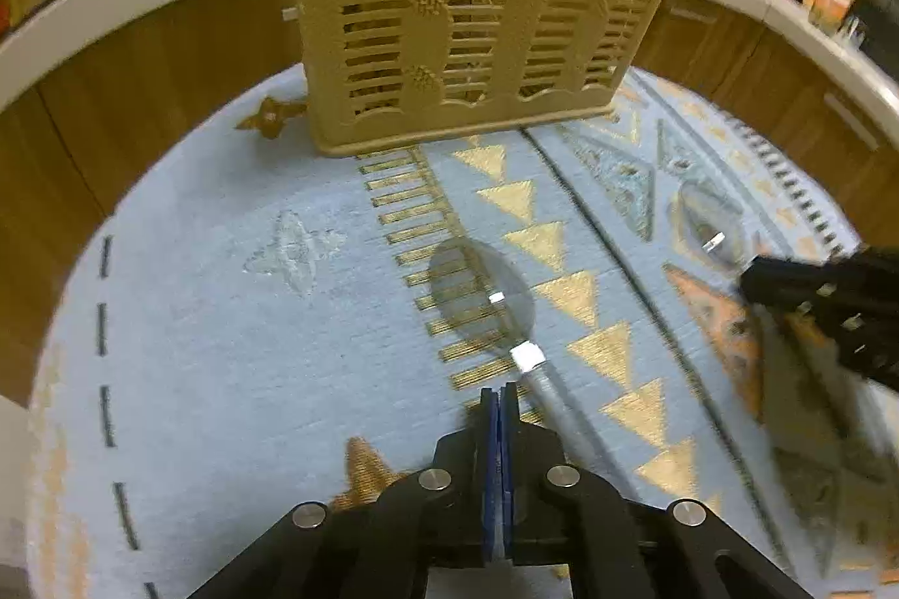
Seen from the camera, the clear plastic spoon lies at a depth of 15.3 cm.
